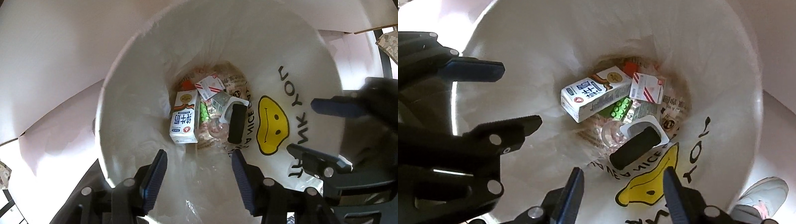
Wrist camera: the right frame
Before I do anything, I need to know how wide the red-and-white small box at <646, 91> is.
Something like 5.5 cm.

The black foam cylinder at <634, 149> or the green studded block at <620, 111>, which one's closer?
The black foam cylinder is in front.

